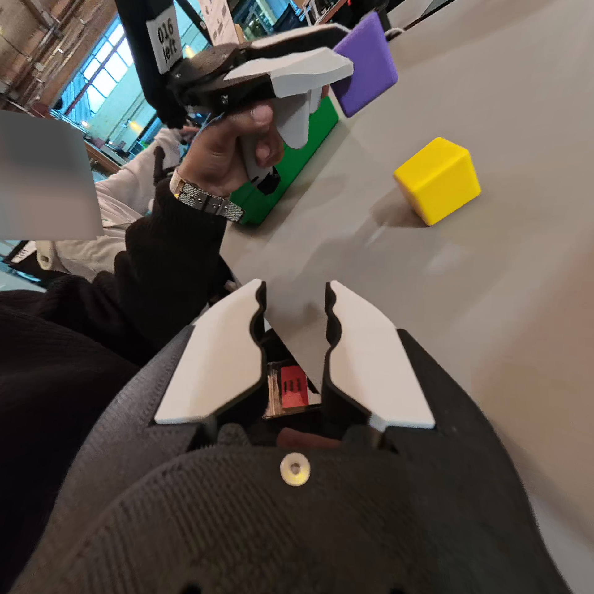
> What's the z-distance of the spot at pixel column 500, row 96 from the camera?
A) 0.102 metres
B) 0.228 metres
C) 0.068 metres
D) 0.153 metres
B
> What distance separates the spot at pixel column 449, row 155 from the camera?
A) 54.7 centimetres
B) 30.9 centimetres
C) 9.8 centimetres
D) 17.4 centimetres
D
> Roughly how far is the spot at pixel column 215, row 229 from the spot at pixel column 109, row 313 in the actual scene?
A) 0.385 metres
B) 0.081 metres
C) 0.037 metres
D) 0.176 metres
D
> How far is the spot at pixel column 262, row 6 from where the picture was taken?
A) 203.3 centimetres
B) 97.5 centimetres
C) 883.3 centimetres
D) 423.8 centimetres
D
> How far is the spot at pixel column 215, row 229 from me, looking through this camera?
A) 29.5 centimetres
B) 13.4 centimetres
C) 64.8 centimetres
A
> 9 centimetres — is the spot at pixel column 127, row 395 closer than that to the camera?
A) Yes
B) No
A
